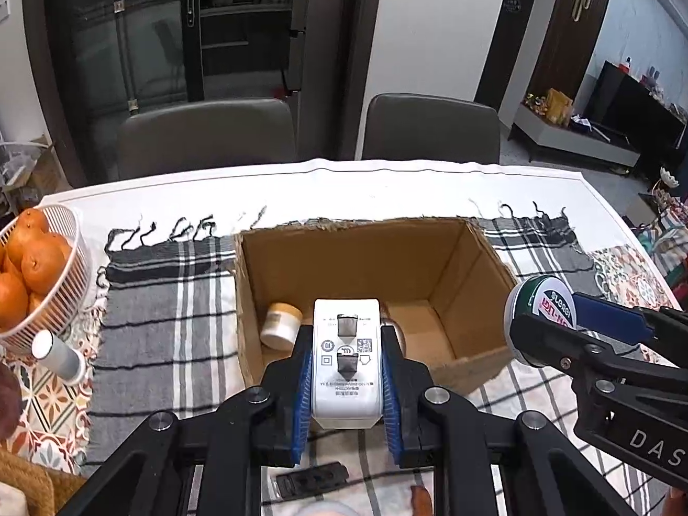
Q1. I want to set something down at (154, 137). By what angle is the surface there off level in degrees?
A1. 68 degrees

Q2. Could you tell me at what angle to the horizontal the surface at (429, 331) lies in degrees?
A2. 4 degrees

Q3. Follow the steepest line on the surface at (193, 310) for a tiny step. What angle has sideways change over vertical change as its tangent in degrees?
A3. 89 degrees

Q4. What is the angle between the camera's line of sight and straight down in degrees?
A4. 42 degrees

